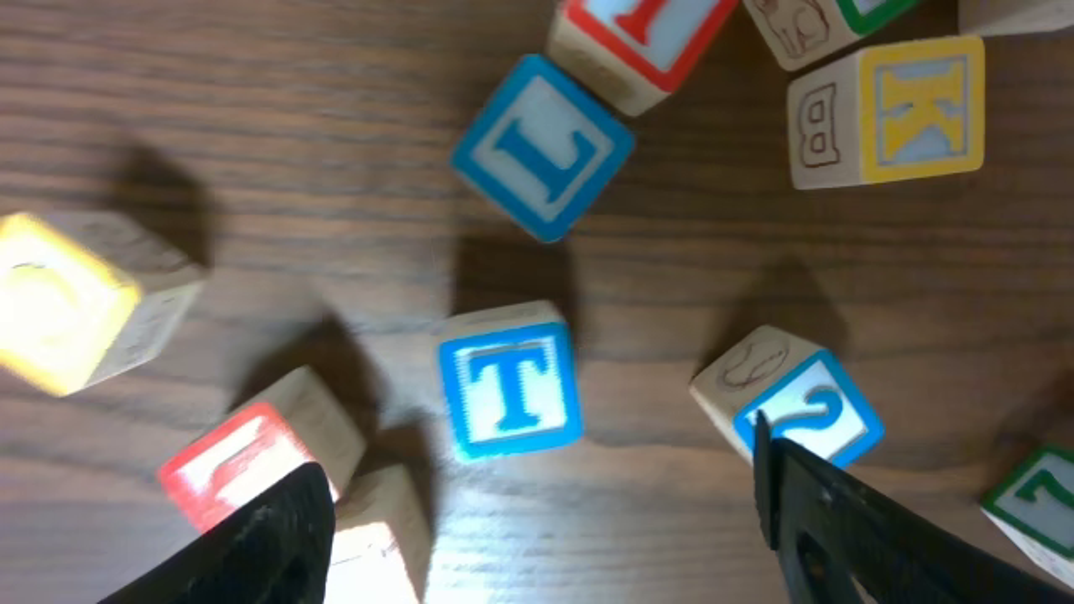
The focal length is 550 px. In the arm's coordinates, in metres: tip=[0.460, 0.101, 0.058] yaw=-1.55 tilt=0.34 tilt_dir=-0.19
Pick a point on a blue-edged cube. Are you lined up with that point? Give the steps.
Blue-edged cube: at (505, 344)
Going straight down, the gripper lands at: (520, 434)
Error right in the image ≈ -0.004 m
Error up in the image ≈ 0.022 m
Image right, in the arm's axes = (cos(yaw), sin(yaw)) = (cos(-1.55), sin(-1.55)) = (0.021, -1.000)
Image up, in the arm's axes = (-sin(yaw), cos(yaw)) = (1.000, 0.021)
Move = error right × image right + error up × image up = -0.004 × (0.021, -1.000) + 0.022 × (1.000, 0.021) = (0.022, 0.004) m
Goal = tip + move = (0.460, 0.101) + (0.022, 0.004) = (0.482, 0.105) m
Distance to move = √(0.022² + 0.004²) = 0.022 m
Lined up (within 0.02 m)? 0.022 ≥ 0.02, so no
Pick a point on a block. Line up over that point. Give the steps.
Block: at (546, 145)
Going straight down, the gripper lands at: (520, 434)
Error right in the image ≈ 0.004 m
Error up in the image ≈ 0.066 m
Image right, in the arm's axes = (cos(yaw), sin(yaw)) = (cos(-1.55), sin(-1.55)) = (0.021, -1.000)
Image up, in the arm's axes = (-sin(yaw), cos(yaw)) = (1.000, 0.021)
Move = error right × image right + error up × image up = 0.004 × (0.021, -1.000) + 0.066 × (1.000, 0.021) = (0.066, -0.003) m
Goal = tip + move = (0.460, 0.101) + (0.066, -0.003) = (0.526, 0.098) m
Distance to move = √(0.066² + (-0.003)²) = 0.066 m
Lined up to begin with (within 0.02 m)? 0.066 ≥ 0.02, so no
